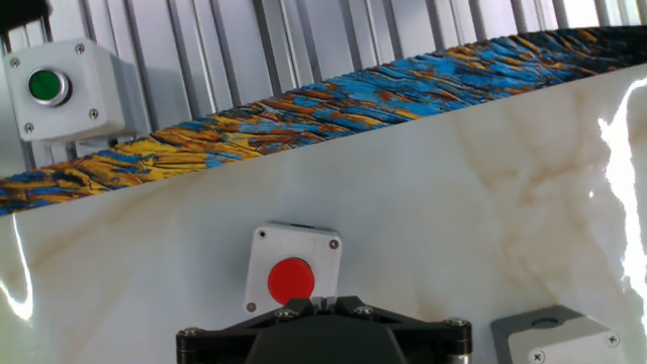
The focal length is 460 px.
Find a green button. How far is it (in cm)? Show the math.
Location: (45, 85)
Opposite edges: (28, 85), (62, 85)
Size in pixels = 62 - 28 = 34 px
Real size ≈ 2.6 cm
Distance from the camera = focal length · real size / size in pixels = 460 · 2.6 / 34 = 35.2 cm
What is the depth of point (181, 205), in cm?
43.2
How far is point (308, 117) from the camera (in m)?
0.434
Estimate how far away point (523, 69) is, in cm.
43.7
